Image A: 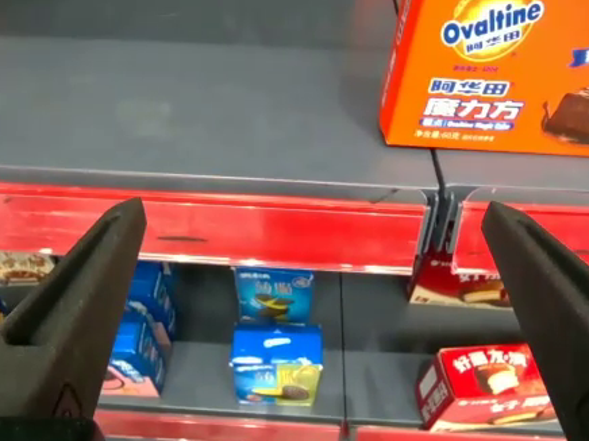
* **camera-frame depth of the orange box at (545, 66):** 206 millimetres
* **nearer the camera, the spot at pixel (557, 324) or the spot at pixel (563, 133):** the spot at pixel (557, 324)
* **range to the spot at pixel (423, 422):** 528 millimetres
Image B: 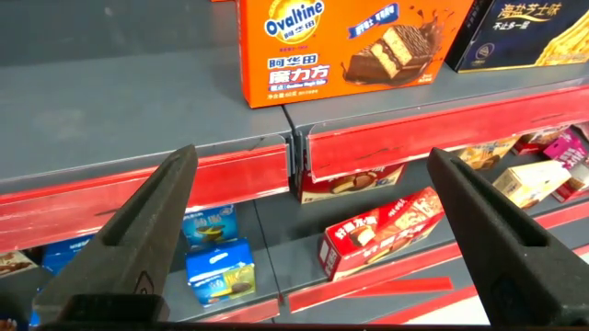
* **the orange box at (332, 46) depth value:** 221 millimetres
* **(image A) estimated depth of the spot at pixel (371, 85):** 290 millimetres
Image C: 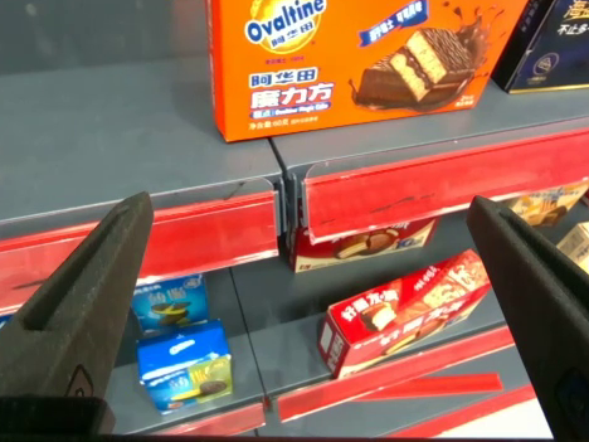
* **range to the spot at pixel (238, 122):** 233 millimetres
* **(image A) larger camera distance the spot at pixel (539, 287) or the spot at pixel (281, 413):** the spot at pixel (281, 413)
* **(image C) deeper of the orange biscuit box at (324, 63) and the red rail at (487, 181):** the red rail
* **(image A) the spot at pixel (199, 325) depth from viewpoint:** 600 millimetres
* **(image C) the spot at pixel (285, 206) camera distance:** 239 millimetres
